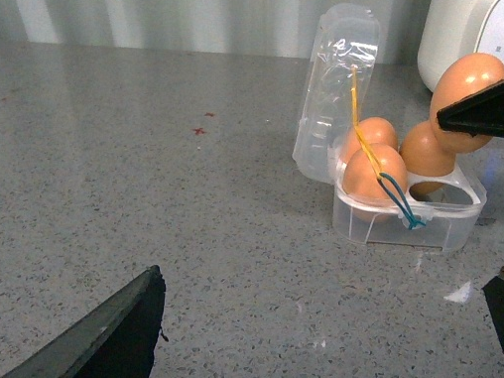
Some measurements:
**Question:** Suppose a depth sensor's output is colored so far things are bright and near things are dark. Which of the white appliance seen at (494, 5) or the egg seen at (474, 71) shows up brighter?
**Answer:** the white appliance

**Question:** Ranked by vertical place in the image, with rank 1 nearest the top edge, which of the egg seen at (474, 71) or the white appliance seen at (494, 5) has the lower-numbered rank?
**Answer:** the white appliance

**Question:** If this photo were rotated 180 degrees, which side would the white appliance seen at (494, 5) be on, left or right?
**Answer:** left

